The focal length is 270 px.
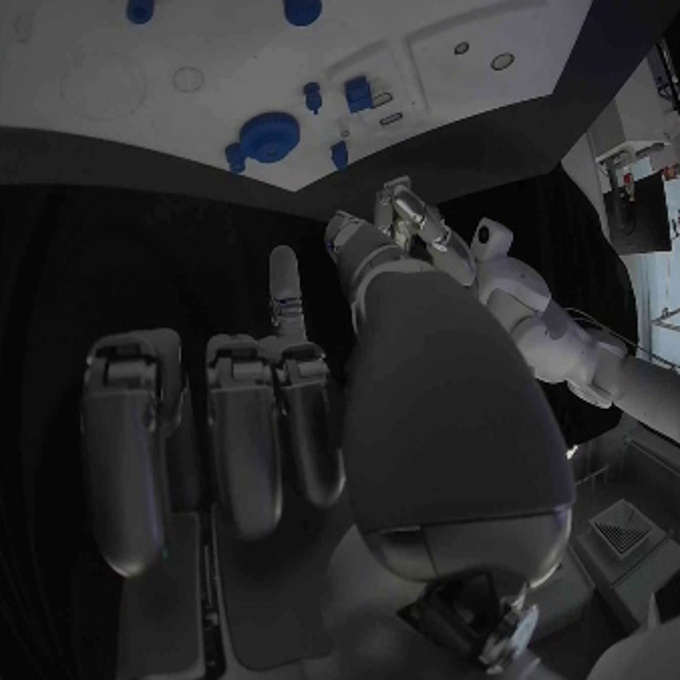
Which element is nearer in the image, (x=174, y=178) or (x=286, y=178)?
(x=174, y=178)

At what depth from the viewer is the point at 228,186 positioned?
33.4 centimetres

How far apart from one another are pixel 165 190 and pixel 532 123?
0.528 meters

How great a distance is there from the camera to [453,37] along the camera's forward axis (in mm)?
139

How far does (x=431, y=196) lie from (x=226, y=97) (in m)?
0.561

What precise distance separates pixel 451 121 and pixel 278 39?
23.9 cm

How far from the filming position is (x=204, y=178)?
293mm

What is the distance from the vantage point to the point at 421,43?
145mm

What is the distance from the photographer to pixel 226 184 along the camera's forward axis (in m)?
0.329

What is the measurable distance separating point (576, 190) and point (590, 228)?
0.581 feet

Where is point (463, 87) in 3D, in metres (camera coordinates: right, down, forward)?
(0.123, -0.200, 0.203)

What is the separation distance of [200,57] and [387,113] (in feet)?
0.624

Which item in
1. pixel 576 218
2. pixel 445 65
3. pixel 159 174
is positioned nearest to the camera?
pixel 445 65

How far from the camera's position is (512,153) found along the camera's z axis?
1.316 ft

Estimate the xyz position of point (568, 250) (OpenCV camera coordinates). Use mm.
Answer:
(1131, -330, 1012)

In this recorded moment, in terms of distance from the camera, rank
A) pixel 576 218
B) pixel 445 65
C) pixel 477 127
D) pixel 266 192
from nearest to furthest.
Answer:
pixel 445 65 < pixel 477 127 < pixel 266 192 < pixel 576 218

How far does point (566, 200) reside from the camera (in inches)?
39.11

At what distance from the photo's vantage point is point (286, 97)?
19.4 centimetres

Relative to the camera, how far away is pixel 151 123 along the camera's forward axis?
6.44 inches

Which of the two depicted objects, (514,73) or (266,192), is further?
(266,192)

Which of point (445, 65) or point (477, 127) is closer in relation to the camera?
point (445, 65)

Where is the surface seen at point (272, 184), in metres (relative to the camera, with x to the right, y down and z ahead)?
(-0.099, -0.179, 0.357)

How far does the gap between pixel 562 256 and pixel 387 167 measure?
1.189 metres
